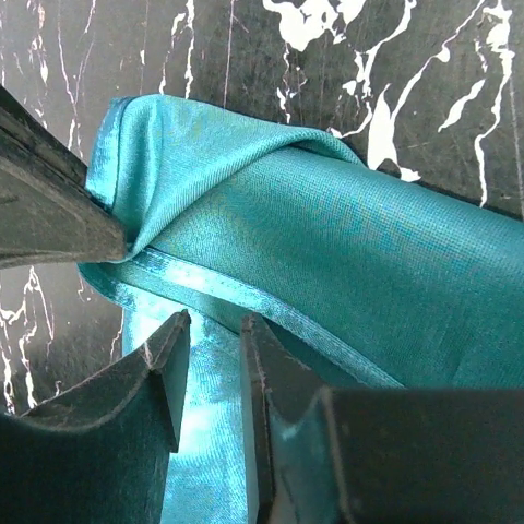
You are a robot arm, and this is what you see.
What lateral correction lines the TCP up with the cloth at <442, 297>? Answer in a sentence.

The lateral offset of the cloth at <442, 297> from the gripper fingertips is 5.2 cm right.

